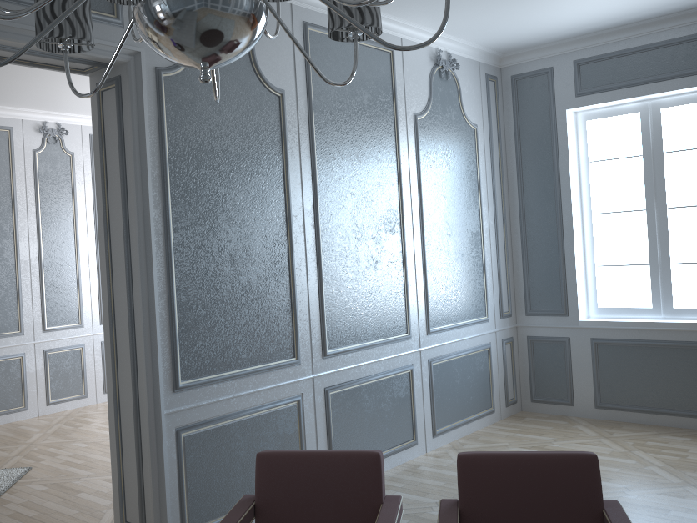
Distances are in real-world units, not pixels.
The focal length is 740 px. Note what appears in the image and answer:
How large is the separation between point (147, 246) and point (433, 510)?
1.93 metres

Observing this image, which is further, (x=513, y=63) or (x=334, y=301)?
(x=513, y=63)

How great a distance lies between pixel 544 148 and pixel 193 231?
10.4 ft

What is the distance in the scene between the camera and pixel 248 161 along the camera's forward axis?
365 cm

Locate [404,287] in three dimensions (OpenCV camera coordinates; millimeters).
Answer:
(351, 161, 4648)

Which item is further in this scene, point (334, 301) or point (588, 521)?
point (334, 301)

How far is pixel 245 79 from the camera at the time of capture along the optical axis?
12.0ft

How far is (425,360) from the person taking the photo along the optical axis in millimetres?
4800

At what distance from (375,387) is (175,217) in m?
1.72

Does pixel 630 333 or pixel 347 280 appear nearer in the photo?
pixel 347 280

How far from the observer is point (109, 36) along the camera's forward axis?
305cm

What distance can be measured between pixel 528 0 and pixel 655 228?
75.1 inches

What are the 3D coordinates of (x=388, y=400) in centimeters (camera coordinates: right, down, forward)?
(24, 83, 447)

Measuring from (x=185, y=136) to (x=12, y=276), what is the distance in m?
3.81

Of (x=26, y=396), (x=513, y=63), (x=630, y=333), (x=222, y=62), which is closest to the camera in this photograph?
(x=222, y=62)

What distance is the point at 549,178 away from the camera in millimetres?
5567

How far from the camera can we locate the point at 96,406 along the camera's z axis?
22.5 ft

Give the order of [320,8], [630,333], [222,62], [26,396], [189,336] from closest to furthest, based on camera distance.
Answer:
[222,62]
[189,336]
[320,8]
[630,333]
[26,396]

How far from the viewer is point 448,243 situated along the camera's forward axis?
5.07 meters

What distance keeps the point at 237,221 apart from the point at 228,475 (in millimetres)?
1205

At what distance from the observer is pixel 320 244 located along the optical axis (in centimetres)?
402

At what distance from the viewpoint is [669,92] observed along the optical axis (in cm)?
503

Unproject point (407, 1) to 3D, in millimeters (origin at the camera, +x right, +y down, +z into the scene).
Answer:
(341, -1512, 4279)
